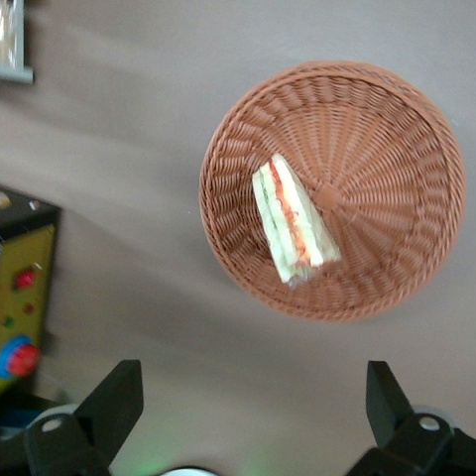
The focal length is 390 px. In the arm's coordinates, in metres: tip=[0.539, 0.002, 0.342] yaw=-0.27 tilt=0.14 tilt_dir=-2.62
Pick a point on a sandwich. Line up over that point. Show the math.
Sandwich: at (301, 245)
Where the gripper would land: (296, 233)
Error right in the image ≈ 0.006 m
Error up in the image ≈ -0.011 m
Image right, in the arm's axes = (cos(yaw), sin(yaw)) = (cos(-0.27), sin(-0.27)) = (0.964, -0.267)
Image up, in the arm's axes = (-sin(yaw), cos(yaw)) = (0.267, 0.964)
Move = error right × image right + error up × image up = 0.006 × (0.964, -0.267) + (-0.011) × (0.267, 0.964) = (0.003, -0.012) m
Target = tip + move = (0.539, 0.002) + (0.003, -0.012) = (0.542, -0.010) m
Distance to move = √(0.003² + (-0.012)²) = 0.012 m
Already lined up (within 0.02 m)? 0.012 < 0.02, so yes
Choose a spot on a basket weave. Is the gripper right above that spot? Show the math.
Basket weave: at (373, 151)
Where the gripper would land: (296, 233)
Error right in the image ≈ 0.083 m
Error up in the image ≈ 0.077 m
Image right, in the arm's axes = (cos(yaw), sin(yaw)) = (cos(-0.27), sin(-0.27)) = (0.964, -0.267)
Image up, in the arm's axes = (-sin(yaw), cos(yaw)) = (0.267, 0.964)
Move = error right × image right + error up × image up = 0.083 × (0.964, -0.267) + 0.077 × (0.267, 0.964) = (0.101, 0.052) m
Target = tip + move = (0.539, 0.002) + (0.101, 0.052) = (0.640, 0.054) m
Distance to move = √(0.101² + 0.052²) = 0.114 m
Lined up (within 0.02 m)? 0.114 ≥ 0.02, so no
